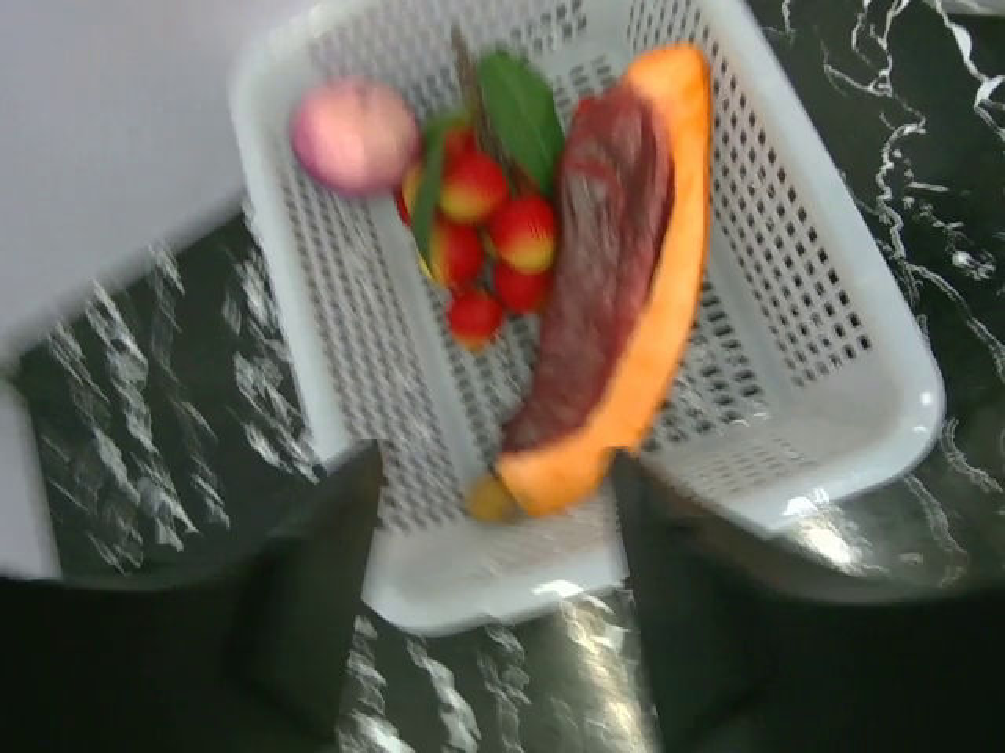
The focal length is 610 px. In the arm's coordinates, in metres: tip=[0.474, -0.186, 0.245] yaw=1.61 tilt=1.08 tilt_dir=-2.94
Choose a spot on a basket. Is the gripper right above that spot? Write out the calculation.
Basket: at (804, 400)
Going straight down, the gripper lands at: (609, 487)
Offset right in the picture ≈ 0.104 m
Offset up in the picture ≈ 0.043 m
Picture right, in the arm's axes = (cos(yaw), sin(yaw)) = (cos(1.61), sin(1.61)) = (-0.039, 0.999)
Picture up, in the arm's axes = (-sin(yaw), cos(yaw)) = (-0.999, -0.039)
Move = offset right × picture right + offset up × picture up = 0.104 × (-0.039, 0.999) + 0.043 × (-0.999, -0.039) = (-0.047, 0.102) m
Target = tip + move = (0.474, -0.186) + (-0.047, 0.102) = (0.427, -0.084) m
Length of the move = √((-0.047)² + 0.102²) = 0.112 m
Lined up (within 0.02 m)? 0.112 ≥ 0.02, so no
